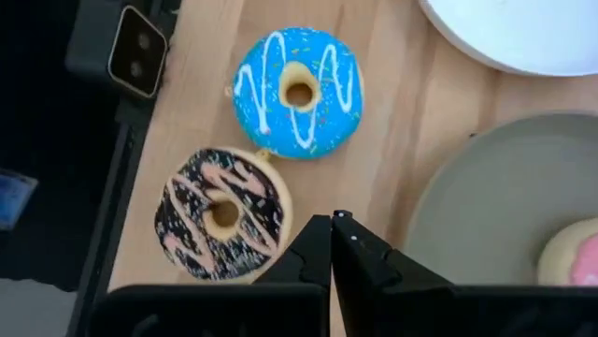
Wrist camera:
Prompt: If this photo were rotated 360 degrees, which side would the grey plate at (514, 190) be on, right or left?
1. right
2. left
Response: 1

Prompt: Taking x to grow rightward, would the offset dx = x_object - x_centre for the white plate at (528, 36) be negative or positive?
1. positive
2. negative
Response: 1

